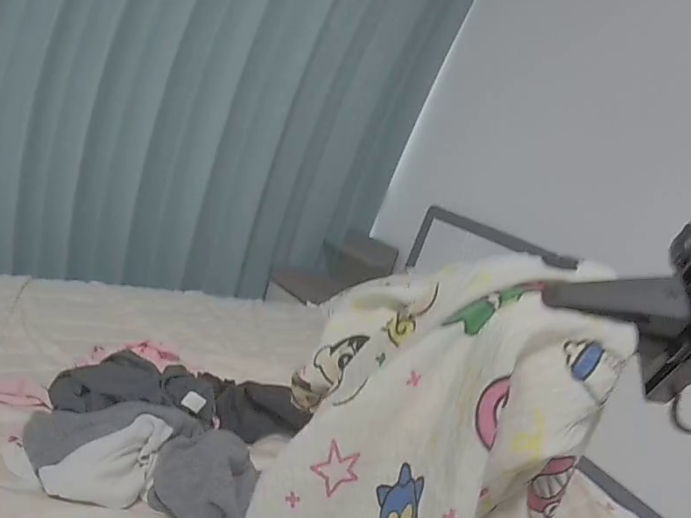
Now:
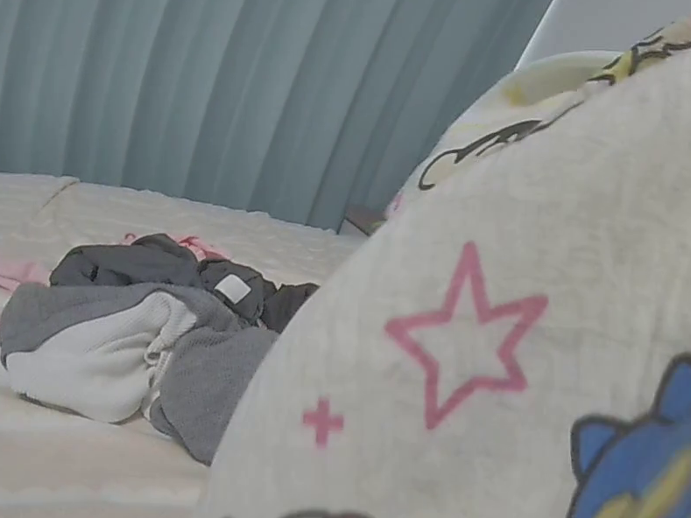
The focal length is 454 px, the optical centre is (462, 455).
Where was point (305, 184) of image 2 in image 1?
[232, 250]
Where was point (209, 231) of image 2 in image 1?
[155, 322]
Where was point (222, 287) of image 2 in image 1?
[186, 402]
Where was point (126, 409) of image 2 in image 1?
[131, 498]
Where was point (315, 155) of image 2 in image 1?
[239, 224]
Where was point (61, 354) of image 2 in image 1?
[80, 465]
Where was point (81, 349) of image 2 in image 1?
[94, 460]
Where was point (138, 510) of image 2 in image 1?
out of view
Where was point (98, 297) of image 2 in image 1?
[99, 420]
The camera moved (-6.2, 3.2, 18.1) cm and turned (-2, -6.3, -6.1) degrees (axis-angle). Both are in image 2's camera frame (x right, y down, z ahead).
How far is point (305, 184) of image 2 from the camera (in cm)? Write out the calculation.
Same point in image 1: (232, 250)
Lens distortion: too large to triangulate
Depth by eye ≈ 128.6 cm
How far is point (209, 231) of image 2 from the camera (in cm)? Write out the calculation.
Same point in image 1: (155, 322)
Lens distortion: too large to triangulate
Depth by eye ≈ 75.3 cm
